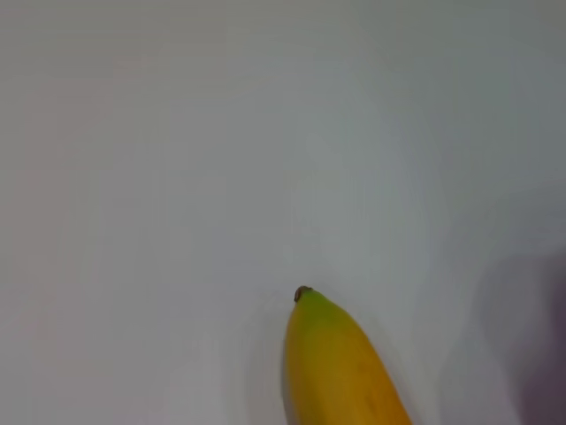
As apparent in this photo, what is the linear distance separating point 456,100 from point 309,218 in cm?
14.2

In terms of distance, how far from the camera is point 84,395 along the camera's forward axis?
8.49 inches

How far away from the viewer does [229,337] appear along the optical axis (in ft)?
0.773

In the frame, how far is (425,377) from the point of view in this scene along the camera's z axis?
232 millimetres

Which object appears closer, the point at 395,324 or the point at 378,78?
the point at 395,324

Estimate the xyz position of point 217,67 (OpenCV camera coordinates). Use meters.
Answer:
(-0.039, -0.096, 0.351)

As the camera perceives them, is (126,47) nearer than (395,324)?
No

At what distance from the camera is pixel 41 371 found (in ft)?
0.722

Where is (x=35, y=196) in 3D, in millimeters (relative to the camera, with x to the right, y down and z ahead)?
(-122, -9, 274)

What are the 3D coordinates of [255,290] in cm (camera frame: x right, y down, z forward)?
(-1.0, 3.5, 25.1)

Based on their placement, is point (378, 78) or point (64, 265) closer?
point (64, 265)

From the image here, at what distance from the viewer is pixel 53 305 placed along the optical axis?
0.238 m

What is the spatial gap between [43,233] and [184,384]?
0.340 ft

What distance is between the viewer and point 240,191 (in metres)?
0.287

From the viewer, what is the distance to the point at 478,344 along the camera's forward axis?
0.244 metres

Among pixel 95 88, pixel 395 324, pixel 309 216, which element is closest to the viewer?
pixel 395 324

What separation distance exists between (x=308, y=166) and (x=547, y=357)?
150mm

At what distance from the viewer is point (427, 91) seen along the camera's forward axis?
352mm

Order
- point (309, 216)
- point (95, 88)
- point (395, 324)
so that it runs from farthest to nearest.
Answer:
point (95, 88)
point (309, 216)
point (395, 324)

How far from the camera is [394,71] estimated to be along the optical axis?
1.192 feet

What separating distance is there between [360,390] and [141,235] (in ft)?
0.432

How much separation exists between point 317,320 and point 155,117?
16.9cm

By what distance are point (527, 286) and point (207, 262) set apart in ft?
0.512
